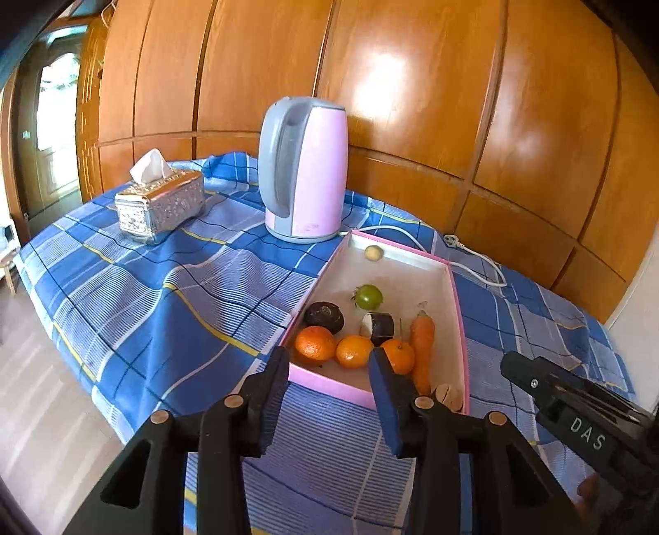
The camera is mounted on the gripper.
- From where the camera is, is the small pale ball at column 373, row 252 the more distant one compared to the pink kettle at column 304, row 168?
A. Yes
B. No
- A. Yes
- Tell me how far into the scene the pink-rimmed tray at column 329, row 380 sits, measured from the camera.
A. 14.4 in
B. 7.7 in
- B. 7.7 in
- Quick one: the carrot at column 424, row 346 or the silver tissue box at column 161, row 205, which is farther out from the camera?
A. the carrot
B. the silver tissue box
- B. the silver tissue box
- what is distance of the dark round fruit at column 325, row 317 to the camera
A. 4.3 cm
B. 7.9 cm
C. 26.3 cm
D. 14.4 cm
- C. 26.3 cm
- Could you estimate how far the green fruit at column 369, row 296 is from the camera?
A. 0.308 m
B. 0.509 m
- A. 0.308 m
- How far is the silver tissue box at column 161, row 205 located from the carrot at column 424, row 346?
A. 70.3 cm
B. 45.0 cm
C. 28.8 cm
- B. 45.0 cm
